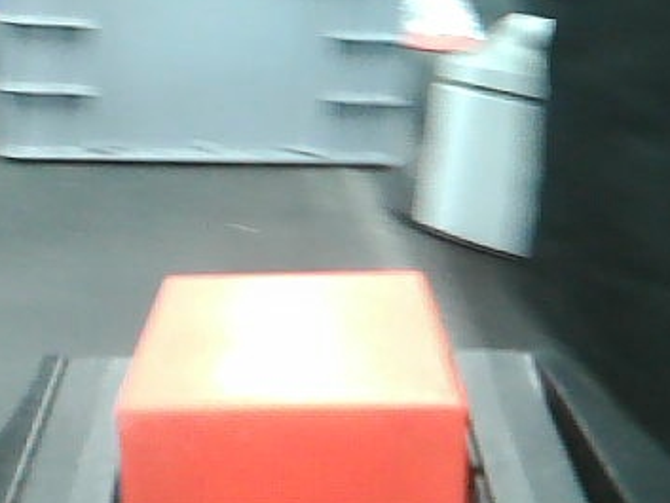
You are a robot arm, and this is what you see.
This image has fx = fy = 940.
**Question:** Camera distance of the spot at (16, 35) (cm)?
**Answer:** Looks like 83.8 centimetres.

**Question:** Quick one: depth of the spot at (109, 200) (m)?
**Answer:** Approximately 0.841 metres.

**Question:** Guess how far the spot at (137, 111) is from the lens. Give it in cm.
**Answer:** I'd say 89.9 centimetres.

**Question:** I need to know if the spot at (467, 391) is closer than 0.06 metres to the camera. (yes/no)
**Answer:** no

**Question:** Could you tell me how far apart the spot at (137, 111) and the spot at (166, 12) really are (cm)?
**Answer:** Looks like 10.1 centimetres.

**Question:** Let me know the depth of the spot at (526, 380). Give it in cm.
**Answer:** About 10.4 centimetres.

